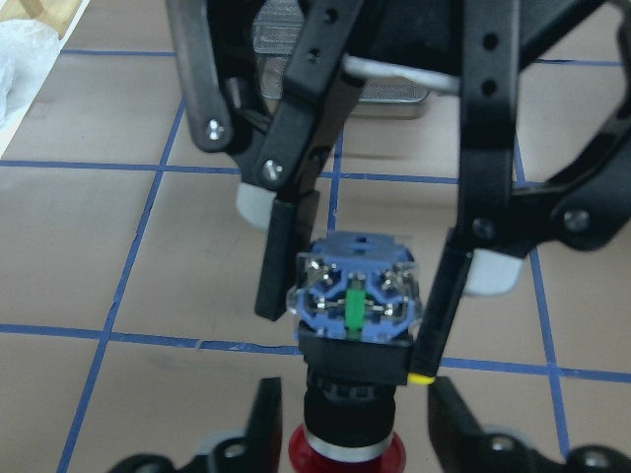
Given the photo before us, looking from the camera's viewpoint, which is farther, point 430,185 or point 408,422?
point 430,185

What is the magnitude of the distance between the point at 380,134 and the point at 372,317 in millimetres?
538

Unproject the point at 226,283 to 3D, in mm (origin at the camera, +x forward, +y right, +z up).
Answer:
(530, -107, -52)

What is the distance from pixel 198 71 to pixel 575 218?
10.0 cm

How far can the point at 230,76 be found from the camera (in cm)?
12.3

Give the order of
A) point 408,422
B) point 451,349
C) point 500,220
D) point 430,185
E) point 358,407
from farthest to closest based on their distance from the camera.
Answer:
1. point 430,185
2. point 451,349
3. point 408,422
4. point 358,407
5. point 500,220

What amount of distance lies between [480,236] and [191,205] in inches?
20.41

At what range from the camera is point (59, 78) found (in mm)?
722

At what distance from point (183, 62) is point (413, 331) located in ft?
0.332

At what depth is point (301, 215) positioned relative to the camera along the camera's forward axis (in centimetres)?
13.1

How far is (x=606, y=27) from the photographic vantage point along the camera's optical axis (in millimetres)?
730

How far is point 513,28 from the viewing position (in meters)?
0.093

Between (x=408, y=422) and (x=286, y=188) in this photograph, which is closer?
(x=286, y=188)

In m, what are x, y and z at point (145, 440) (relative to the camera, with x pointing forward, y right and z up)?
(0.448, -0.169, -0.199)

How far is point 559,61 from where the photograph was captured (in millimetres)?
695

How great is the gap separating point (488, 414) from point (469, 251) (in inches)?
15.56

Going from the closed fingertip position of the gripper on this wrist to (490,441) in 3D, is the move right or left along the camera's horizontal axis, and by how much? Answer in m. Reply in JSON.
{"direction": "right", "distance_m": 0.030}

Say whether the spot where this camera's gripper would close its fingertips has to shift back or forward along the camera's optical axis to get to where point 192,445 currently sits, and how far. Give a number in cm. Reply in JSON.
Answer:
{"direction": "forward", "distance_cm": 28.4}

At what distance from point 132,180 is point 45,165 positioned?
0.133 m

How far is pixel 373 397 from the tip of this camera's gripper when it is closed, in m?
0.027

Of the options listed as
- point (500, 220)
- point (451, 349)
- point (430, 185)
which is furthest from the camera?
point (430, 185)

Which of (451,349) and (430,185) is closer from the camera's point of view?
(451,349)

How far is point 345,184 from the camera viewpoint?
59.5 cm

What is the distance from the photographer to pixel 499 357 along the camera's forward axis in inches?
18.71

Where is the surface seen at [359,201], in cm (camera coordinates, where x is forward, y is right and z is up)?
(58.1, 5.2, 4.7)

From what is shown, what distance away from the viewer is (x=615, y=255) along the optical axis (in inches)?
20.81

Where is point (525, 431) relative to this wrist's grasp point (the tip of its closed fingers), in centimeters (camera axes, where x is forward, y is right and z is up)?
(27.9, 18.6, -12.8)
